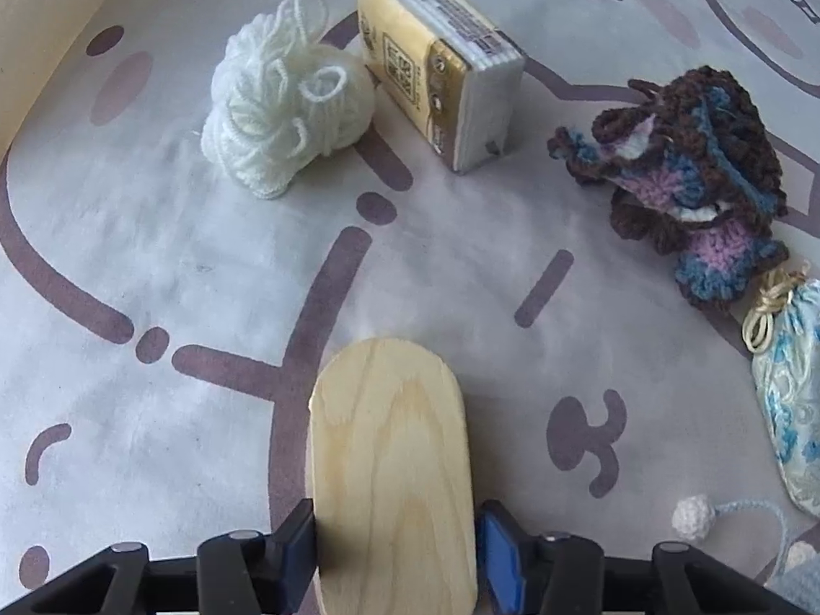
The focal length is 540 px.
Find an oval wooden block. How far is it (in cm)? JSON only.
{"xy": [387, 416], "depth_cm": 14.2}
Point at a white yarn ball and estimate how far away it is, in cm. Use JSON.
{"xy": [291, 97], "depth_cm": 15.2}
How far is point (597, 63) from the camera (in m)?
0.21
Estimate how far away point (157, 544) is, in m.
0.16
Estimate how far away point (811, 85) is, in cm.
22.0
